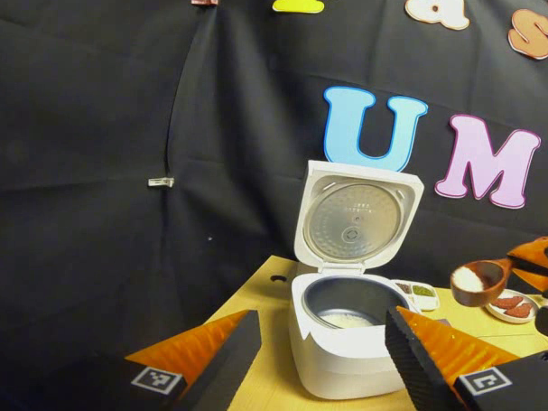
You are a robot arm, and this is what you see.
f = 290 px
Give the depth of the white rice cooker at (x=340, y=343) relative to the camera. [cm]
34.1

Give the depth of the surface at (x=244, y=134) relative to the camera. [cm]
91.6

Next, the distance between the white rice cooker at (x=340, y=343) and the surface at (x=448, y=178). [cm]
71.3

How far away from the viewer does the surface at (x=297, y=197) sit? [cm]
94.3

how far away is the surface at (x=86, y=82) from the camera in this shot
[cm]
55.0

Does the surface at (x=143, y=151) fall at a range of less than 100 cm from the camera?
yes

